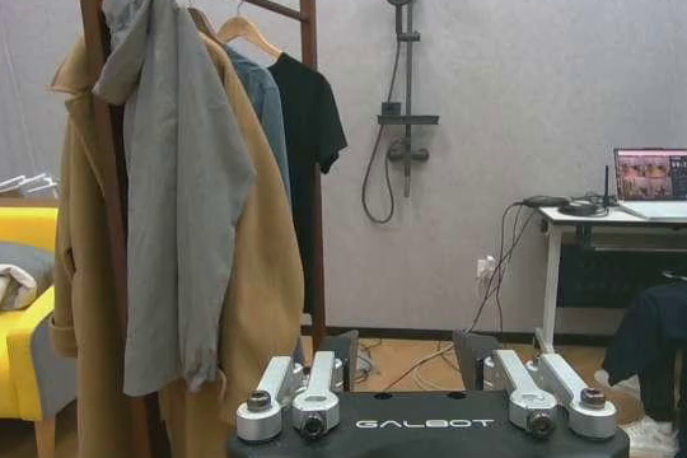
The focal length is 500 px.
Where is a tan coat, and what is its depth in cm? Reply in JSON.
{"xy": [266, 289], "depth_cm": 86.9}
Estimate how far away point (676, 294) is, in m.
1.586
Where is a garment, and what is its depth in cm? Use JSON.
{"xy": [190, 168], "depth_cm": 72.7}
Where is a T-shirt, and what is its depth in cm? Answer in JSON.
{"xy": [313, 131], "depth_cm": 125.2}
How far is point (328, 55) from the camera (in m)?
2.311
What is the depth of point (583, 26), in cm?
219.9
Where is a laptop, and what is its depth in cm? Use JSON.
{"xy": [655, 178], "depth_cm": 208.4}
